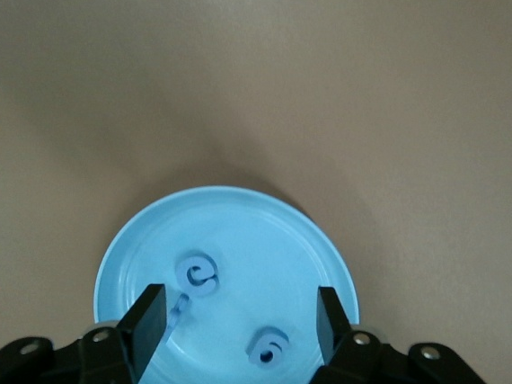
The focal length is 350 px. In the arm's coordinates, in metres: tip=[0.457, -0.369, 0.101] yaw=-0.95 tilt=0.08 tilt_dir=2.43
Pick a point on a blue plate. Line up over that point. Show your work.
Blue plate: at (273, 257)
Where the gripper would land: (259, 245)
Offset right in the picture ≈ 0.011 m
Offset up in the picture ≈ -0.009 m
Picture right, in the arm's axes = (cos(yaw), sin(yaw)) = (cos(-0.95), sin(-0.95)) = (0.582, -0.813)
Picture up, in the arm's axes = (-sin(yaw), cos(yaw)) = (0.813, 0.582)
Move = offset right * picture right + offset up * picture up = 0.011 * (0.582, -0.813) + (-0.009) * (0.813, 0.582) = (-0.001, -0.014) m
Goal = tip + move = (0.457, -0.369) + (-0.001, -0.014) = (0.456, -0.383) m
Length of the move = sqrt((-0.001)^2 + (-0.014)^2) = 0.014 m
Already lined up (within 0.02 m)? 0.014 < 0.02, so yes
